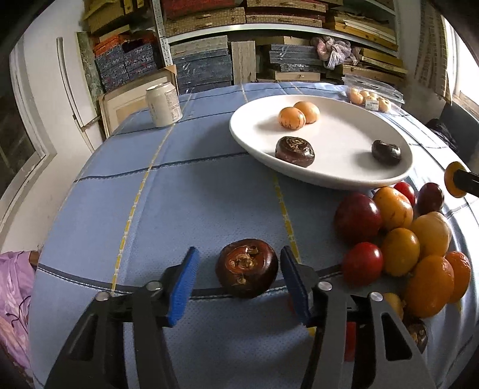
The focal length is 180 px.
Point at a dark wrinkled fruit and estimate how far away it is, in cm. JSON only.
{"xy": [247, 265], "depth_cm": 10.7}
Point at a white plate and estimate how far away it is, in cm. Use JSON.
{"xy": [345, 131], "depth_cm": 24.0}
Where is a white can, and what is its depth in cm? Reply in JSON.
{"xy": [162, 96], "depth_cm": 28.0}
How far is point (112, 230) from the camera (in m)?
0.162
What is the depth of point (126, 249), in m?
0.146
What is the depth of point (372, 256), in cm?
9.3
